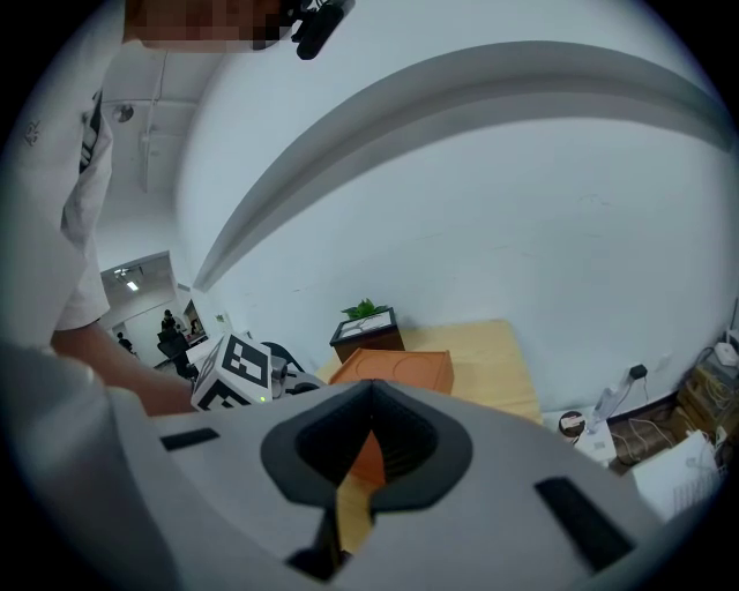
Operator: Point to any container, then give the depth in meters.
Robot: (398, 368), 0.361 m
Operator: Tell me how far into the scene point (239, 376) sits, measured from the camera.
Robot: 0.131 m
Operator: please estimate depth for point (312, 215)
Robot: 0.695 m
